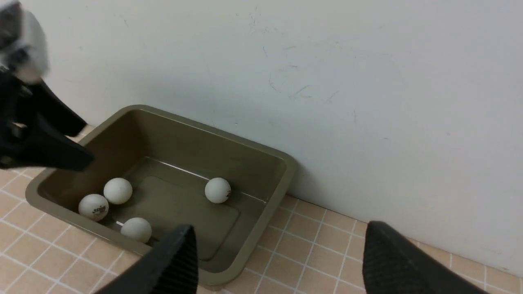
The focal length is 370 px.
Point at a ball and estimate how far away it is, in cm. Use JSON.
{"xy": [217, 187], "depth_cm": 56.6}
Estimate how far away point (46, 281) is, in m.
0.481
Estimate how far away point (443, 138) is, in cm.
44.5
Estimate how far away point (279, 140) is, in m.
0.548
